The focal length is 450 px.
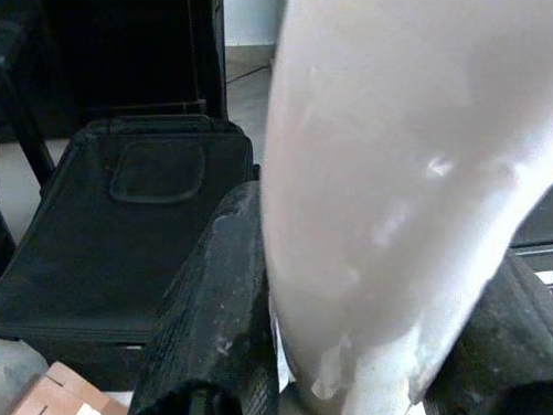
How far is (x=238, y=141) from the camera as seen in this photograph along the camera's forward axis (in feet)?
2.951

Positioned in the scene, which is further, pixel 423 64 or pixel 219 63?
pixel 219 63

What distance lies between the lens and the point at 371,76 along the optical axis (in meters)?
0.056

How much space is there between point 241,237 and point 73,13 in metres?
0.959

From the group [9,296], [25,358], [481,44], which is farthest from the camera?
[25,358]

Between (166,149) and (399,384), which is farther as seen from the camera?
(166,149)

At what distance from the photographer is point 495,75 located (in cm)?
5.1

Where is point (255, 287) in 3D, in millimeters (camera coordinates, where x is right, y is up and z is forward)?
(-3, -11, 61)

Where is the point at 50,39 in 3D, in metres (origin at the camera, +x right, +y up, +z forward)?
(-0.431, 0.321, 0.833)

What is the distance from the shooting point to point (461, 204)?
5.8 centimetres

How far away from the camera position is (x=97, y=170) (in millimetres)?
818

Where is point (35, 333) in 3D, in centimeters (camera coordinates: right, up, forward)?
(-32.3, -17.0, 59.4)

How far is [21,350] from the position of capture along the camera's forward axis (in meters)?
0.815

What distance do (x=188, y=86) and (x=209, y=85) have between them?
6.8 centimetres

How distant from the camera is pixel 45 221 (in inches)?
28.29

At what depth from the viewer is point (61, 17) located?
84.7 centimetres

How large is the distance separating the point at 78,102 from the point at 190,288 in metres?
1.053

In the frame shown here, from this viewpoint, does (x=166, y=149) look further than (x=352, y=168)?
Yes

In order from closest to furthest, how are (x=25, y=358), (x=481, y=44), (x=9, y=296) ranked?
1. (x=481, y=44)
2. (x=9, y=296)
3. (x=25, y=358)

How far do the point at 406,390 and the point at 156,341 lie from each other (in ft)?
0.119

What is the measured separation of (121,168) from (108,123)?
0.141 m

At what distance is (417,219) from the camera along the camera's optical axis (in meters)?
0.060

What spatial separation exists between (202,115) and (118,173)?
0.222 meters
